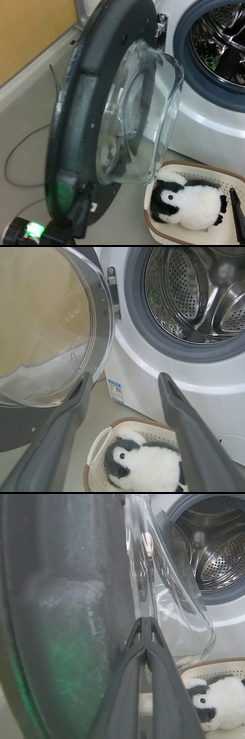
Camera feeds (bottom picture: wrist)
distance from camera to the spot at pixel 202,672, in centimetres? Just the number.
51.6
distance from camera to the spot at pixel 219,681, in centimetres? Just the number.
46.3
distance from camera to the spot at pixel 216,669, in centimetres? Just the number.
51.1
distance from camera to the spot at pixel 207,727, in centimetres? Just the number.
40.7
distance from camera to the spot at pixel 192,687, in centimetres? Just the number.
47.7
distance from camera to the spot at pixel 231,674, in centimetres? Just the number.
50.8
